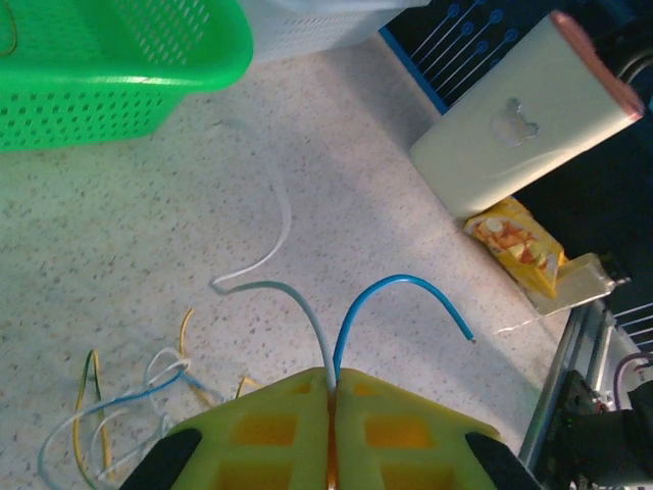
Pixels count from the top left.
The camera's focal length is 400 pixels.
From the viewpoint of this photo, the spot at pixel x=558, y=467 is 36.4 cm away.
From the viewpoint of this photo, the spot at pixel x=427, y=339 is 36.2 cm away.
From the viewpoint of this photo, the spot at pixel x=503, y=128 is 41.6 cm away.
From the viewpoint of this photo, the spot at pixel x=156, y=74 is 19.6 cm away.
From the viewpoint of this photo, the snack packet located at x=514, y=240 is 46.8 cm away.
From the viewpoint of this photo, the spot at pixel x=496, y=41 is 59.4 cm away.
